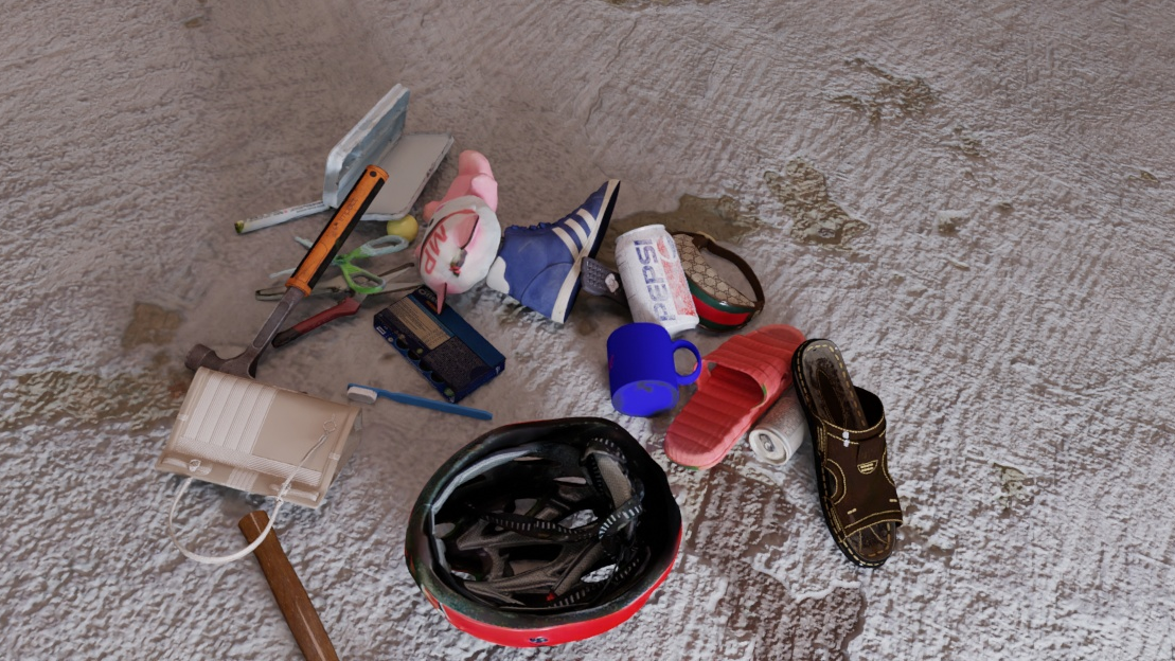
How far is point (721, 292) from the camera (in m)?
1.269
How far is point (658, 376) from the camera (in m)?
1.115
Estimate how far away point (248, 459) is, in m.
0.949
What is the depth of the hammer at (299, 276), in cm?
112.9
